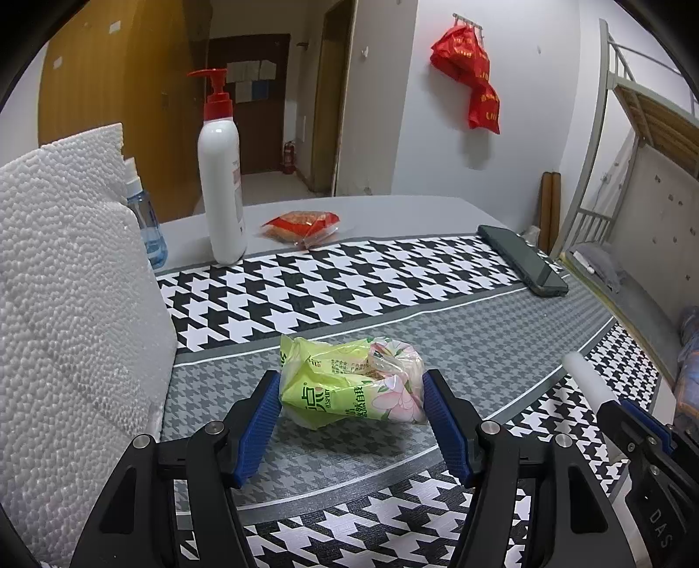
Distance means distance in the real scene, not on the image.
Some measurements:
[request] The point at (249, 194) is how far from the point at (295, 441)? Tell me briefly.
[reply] Around 2.93 m.
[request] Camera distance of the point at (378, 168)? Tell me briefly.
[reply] I'd estimate 1.35 m.
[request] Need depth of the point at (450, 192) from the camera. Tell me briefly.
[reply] It's 1.39 m away.
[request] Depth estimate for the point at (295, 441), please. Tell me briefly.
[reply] Close to 0.14 m.
